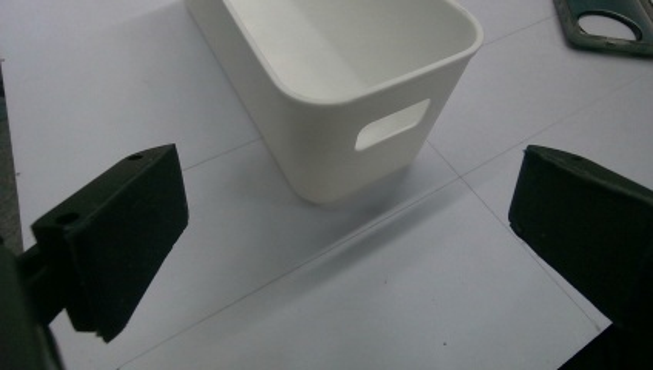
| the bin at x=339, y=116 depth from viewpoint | 12.8 cm |
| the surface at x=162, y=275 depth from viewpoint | 18.2 cm |
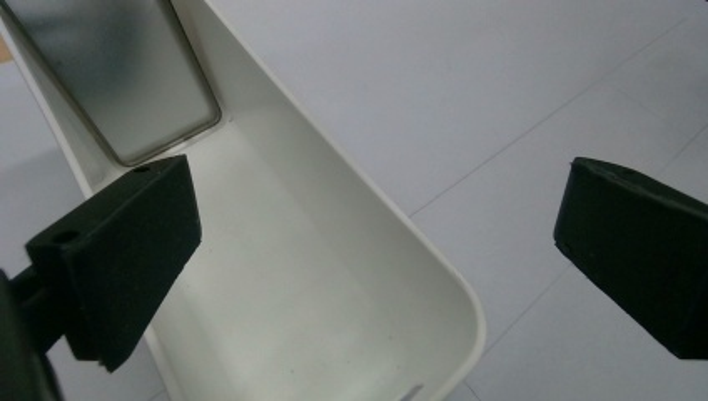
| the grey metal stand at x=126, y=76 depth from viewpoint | 22.7 cm |
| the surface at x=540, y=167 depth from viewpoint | 28.5 cm |
